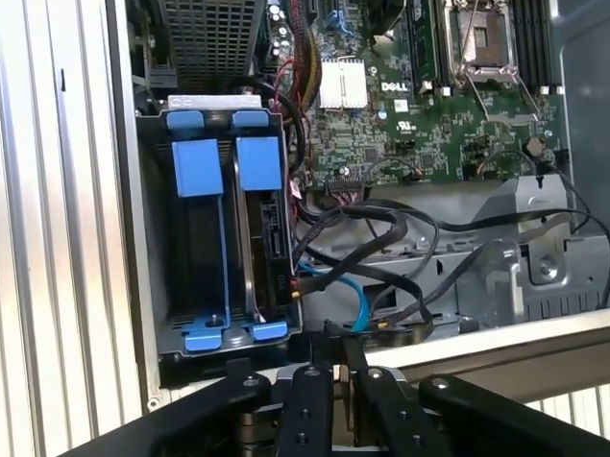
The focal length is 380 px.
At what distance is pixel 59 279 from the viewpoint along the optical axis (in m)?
0.30

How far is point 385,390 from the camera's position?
0.10 meters

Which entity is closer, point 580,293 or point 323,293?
point 323,293

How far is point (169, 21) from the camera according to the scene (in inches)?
8.02

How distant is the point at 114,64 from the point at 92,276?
20.7 centimetres

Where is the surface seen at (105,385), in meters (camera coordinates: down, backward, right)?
(0.129, -0.306, -0.164)

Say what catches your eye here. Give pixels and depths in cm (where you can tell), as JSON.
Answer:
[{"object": "blue wire", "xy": [363, 310]}, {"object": "disk", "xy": [273, 239], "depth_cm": 19.3}]

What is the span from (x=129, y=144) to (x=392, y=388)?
5.54 inches

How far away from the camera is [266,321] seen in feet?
0.62

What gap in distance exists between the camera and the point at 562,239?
0.30 m

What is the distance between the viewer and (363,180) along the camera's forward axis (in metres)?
0.34

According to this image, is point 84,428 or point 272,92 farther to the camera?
point 84,428

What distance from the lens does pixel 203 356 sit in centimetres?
17.6

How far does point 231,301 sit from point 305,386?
12.5cm

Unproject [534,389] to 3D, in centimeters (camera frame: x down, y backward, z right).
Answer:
(8.8, -20.6, 12.6)

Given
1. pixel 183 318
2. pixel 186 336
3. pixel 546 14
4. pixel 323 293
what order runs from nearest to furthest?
pixel 186 336 < pixel 183 318 < pixel 323 293 < pixel 546 14

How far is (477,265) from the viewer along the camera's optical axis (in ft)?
0.83

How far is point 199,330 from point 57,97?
253 mm
